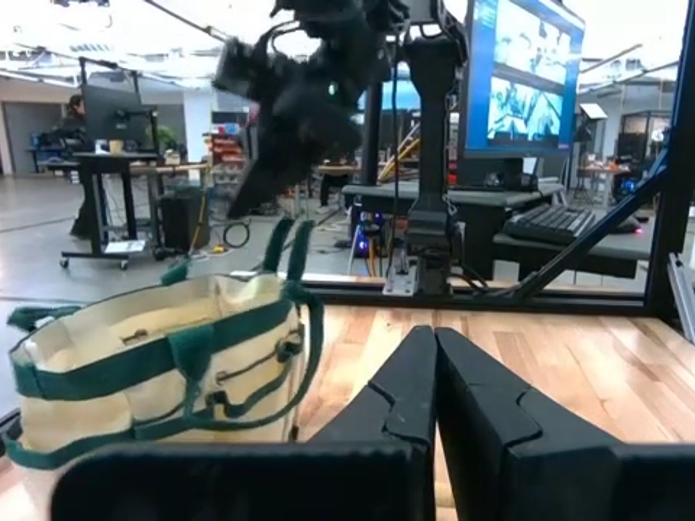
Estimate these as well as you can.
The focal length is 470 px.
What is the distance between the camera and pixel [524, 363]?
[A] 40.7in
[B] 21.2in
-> B
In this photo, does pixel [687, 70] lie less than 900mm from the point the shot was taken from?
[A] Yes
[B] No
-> A
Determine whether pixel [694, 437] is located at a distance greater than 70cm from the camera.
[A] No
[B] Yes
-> A
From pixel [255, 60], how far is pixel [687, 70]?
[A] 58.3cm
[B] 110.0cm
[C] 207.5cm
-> A
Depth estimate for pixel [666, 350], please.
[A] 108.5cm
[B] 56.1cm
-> B
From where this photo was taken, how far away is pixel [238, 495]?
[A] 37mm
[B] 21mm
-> A
